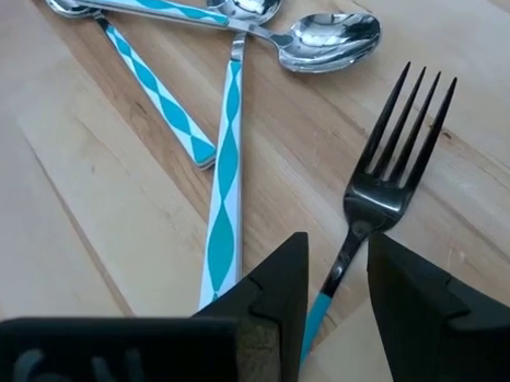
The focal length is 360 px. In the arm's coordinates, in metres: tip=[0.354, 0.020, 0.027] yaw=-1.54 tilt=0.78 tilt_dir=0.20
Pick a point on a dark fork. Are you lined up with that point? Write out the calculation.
Dark fork: pixel (375, 198)
Going straight down, the gripper lands at: (347, 263)
Error right in the picture ≈ 0.012 m
Error up in the picture ≈ 0.025 m
Picture right, in the arm's axes = (cos(yaw), sin(yaw)) = (cos(-1.54), sin(-1.54)) = (0.031, -1.000)
Picture up, in the arm's axes = (-sin(yaw), cos(yaw)) = (1.000, 0.031)
Move = error right · picture right + error up · picture up = 0.012 · (0.031, -1.000) + 0.025 · (1.000, 0.031) = (0.025, -0.011) m
New position = tip + move = (0.354, 0.020) + (0.025, -0.011) = (0.379, 0.009) m
Distance to move = √(0.025² + (-0.011)²) = 0.027 m
Lined up (within 0.02 m)? 0.027 ≥ 0.02, so no
